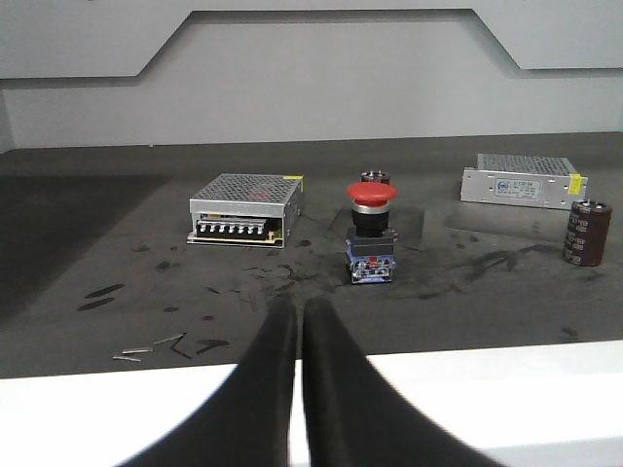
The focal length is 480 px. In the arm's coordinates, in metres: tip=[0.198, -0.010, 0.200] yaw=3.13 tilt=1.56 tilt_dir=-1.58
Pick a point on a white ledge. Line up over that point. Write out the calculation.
White ledge: at (506, 390)
Where the gripper would land: below the image
Gap right in the image ≈ 0.102 m
Gap up in the image ≈ 0.088 m
Image right, in the arm's axes = (cos(yaw), sin(yaw)) = (cos(3.13), sin(3.13)) = (-1.000, 0.012)
Image up, in the arm's axes = (-sin(yaw), cos(yaw)) = (-0.012, -1.000)
Move = gap right × image right + gap up × image up = 0.102 × (-1.000, 0.012) + 0.088 × (-0.012, -1.000) = (-0.103, -0.087) m
Goal = tip + move = (0.198, -0.010) + (-0.103, -0.087) = (0.095, -0.097) m
Length of the move = √((-0.103)² + (-0.087)²) = 0.135 m
Lined up to begin with (within 0.02 m)? 0.135 ≥ 0.02, so no
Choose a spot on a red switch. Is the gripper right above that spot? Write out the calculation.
Red switch: at (372, 234)
Where the gripper would land: below the image
Gap right in the image ≈ 0.059 m
Gap up in the image ≈ 0.244 m
Image right, in the arm's axes = (cos(yaw), sin(yaw)) = (cos(3.13), sin(3.13)) = (-1.000, 0.012)
Image up, in the arm's axes = (-sin(yaw), cos(yaw)) = (-0.012, -1.000)
Move = gap right × image right + gap up × image up = 0.059 × (-1.000, 0.012) + 0.244 × (-0.012, -1.000) = (-0.062, -0.243) m
Goal = tip + move = (0.198, -0.010) + (-0.062, -0.243) = (0.136, -0.253) m
Length of the move = √((-0.062)² + (-0.243)²) = 0.251 m
Lined up (within 0.02 m)? 0.251 ≥ 0.02, so no
